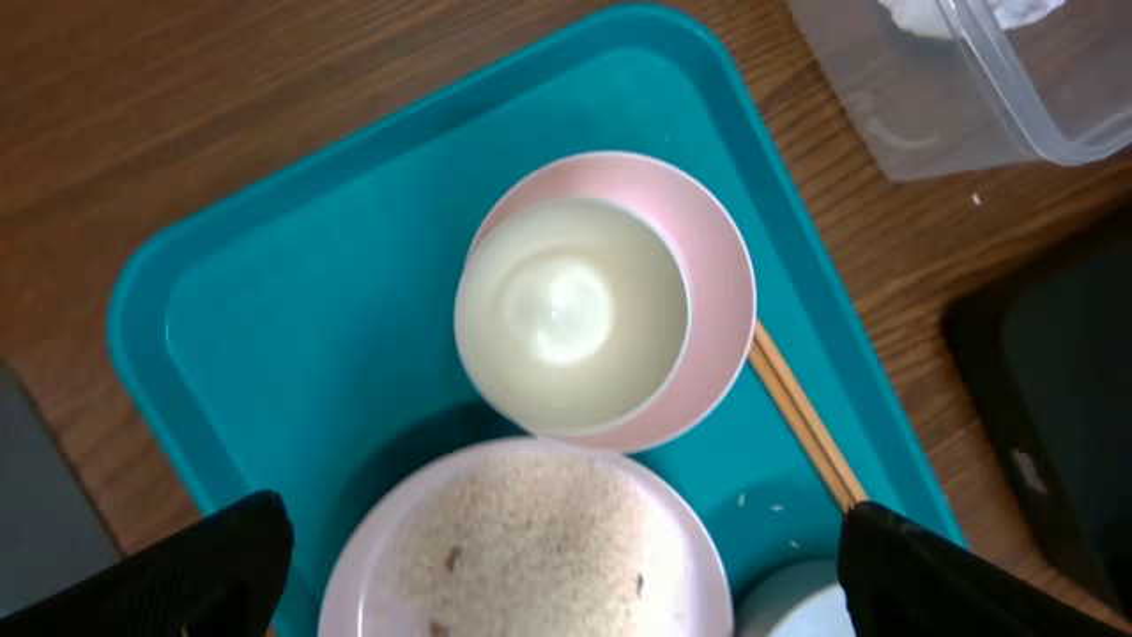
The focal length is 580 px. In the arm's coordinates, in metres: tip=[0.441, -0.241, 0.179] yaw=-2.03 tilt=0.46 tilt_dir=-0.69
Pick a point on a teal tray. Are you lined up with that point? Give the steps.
Teal tray: pixel (285, 347)
Spot straight below the gripper: (530, 418)
Offset right in the picture ≈ -0.108 m
Offset up in the picture ≈ 0.017 m
Picture right, in the arm's axes = (cos(yaw), sin(yaw)) = (cos(-2.03), sin(-2.03)) = (-0.443, -0.896)
Picture up, in the arm's axes = (-sin(yaw), cos(yaw)) = (0.896, -0.443)
Move = offset right × picture right + offset up × picture up = -0.108 × (-0.443, -0.896) + 0.017 × (0.896, -0.443) = (0.063, 0.089) m
New position = tip + move = (0.441, -0.241) + (0.063, 0.089) = (0.504, -0.152) m
Distance to move = √(0.063² + 0.089²) = 0.109 m
Lined up (within 0.02 m)? 0.109 ≥ 0.02, so no
